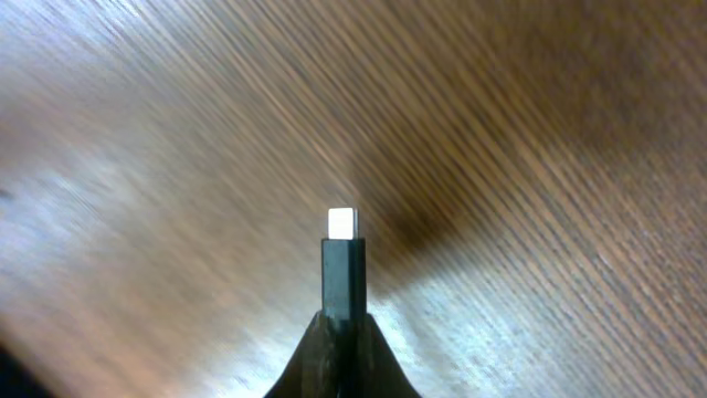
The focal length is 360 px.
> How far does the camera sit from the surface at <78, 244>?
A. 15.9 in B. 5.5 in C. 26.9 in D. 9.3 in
B
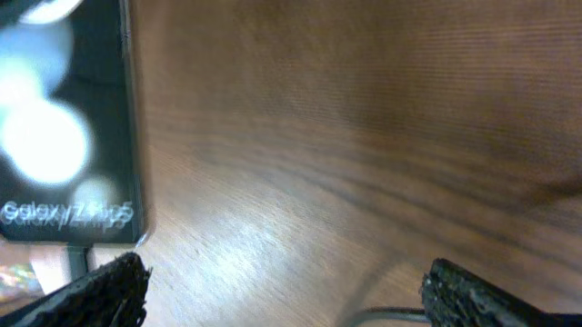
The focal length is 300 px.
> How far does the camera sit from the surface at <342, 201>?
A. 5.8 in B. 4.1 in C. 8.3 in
A
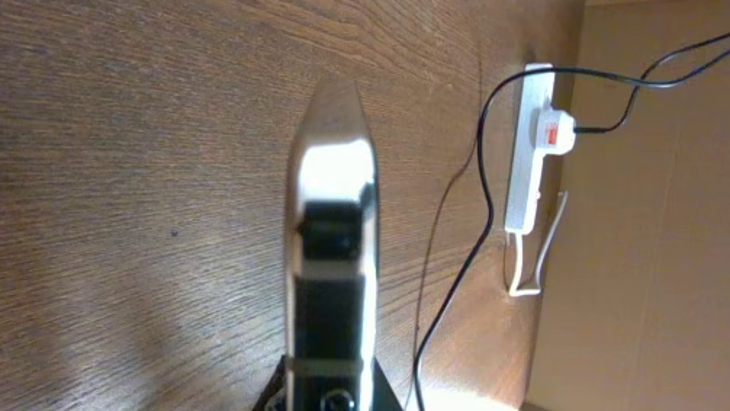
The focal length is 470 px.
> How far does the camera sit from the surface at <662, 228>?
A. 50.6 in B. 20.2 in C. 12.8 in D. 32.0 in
D
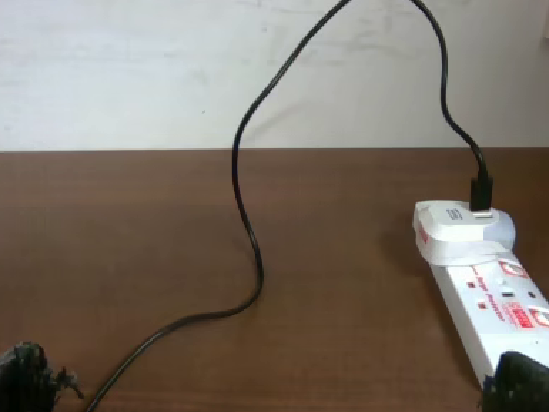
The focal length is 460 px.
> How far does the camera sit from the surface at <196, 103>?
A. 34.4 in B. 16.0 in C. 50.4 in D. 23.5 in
D
